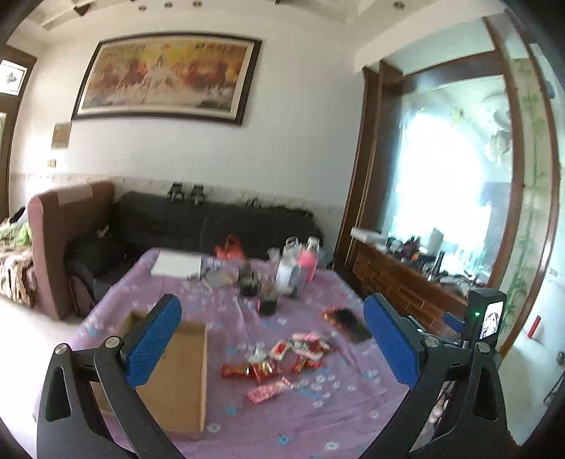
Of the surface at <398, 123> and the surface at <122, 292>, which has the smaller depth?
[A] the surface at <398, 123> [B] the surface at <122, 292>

B

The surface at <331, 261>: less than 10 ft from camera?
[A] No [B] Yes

B

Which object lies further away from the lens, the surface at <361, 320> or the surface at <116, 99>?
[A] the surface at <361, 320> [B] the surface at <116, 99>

B

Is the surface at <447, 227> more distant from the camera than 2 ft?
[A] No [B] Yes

B

